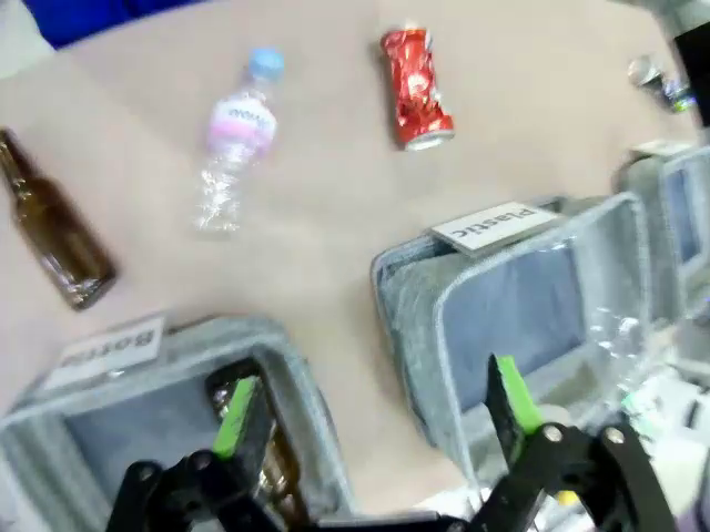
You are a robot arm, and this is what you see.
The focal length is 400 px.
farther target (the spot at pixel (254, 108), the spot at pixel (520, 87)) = spot at pixel (520, 87)
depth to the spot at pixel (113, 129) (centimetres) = 31
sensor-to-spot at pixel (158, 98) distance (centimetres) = 32
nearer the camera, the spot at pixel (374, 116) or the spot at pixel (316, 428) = spot at pixel (316, 428)
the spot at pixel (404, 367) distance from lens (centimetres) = 35
